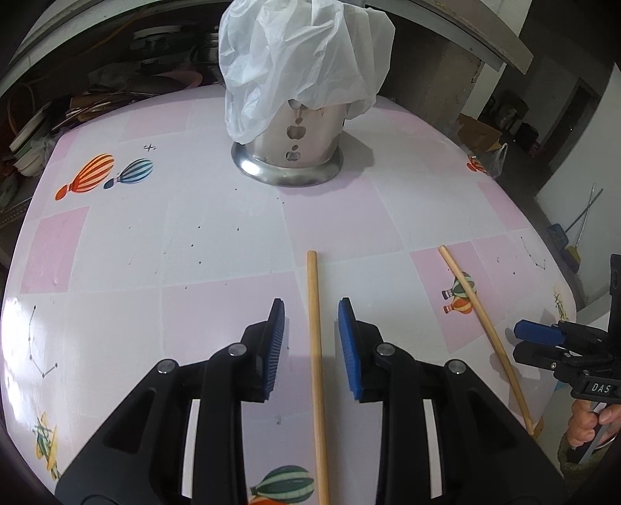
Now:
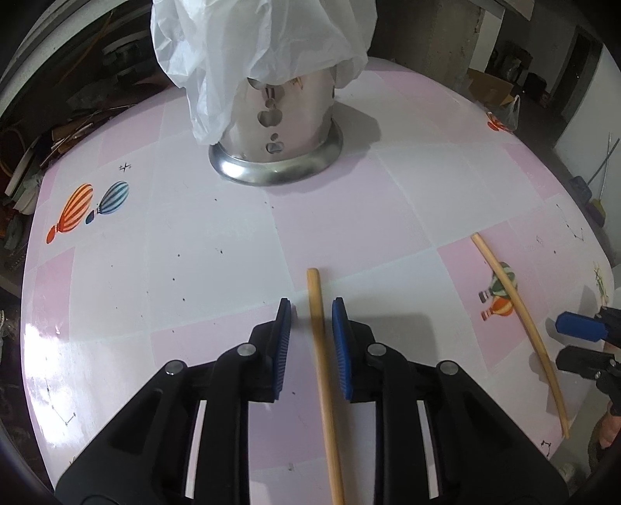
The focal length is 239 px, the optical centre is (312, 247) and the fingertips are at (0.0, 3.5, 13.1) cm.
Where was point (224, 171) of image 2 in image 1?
[243, 167]
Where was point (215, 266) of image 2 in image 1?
[230, 240]
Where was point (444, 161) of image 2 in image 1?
[423, 189]
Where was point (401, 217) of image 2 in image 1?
[383, 225]
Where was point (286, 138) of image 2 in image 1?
[303, 150]
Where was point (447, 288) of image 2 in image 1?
[416, 282]
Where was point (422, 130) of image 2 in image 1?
[409, 163]
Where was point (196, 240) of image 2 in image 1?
[215, 218]
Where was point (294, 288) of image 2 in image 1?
[296, 264]
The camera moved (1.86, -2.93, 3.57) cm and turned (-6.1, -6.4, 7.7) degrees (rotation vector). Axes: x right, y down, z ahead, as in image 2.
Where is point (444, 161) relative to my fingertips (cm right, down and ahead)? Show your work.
Same point in image 1: (423, 189)
Lens distortion: too large to triangulate
Depth by eye ≈ 19.2 cm
Right of the camera ≈ 12.6 cm
Down from the camera ≈ -8.2 cm
From the fingertips = (right, down, depth) − fingertips = (12.6, -8.2, 19.2) − (0.0, 3.5, 13.1) = (12.6, -11.7, 6.1) cm
Between the fingers? no
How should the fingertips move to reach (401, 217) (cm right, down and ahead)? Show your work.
Same point in image 1: (383, 225)
Lens distortion: small
Without the rotation = (383, 225) rotated by (6.1, 6.4, -7.7) degrees = (409, 186)
Disparity in y = 186 − 217 = -31 px
Pixels from centre = 186 − 247 = -61 px
Depth = (focal length × move down − pixels from centre × move ahead) ÷ disparity = (239 × (-2.93) − (-61) × 3.57) ÷ (-31) = (-700.27 − (-217.77)) ÷ (-31) = -482.5 ÷ (-31) = 15.6 cm
Right of the camera ≈ 6.1 cm
Down from the camera ≈ -2.0 cm
From the fingertips = (right, down, depth) − fingertips = (6.1, -2.0, 15.6) − (0.0, 3.5, 13.1) = (6.1, -5.5, 2.5) cm
Between the fingers? no
